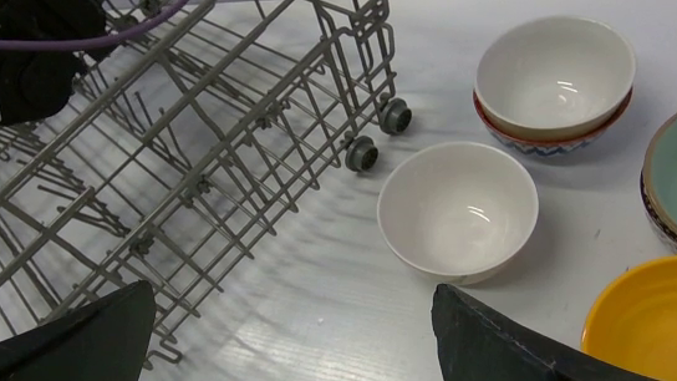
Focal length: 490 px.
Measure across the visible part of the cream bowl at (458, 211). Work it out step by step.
Physical size ~ 11.4 cm
Opposite edges: (404, 262), (510, 157)
Size in pixels = sqrt((510 - 404)**2 + (262 - 157)**2) = 149 px
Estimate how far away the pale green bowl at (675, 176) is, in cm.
33.2
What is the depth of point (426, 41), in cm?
53.7
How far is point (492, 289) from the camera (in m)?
0.389
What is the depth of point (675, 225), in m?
0.300
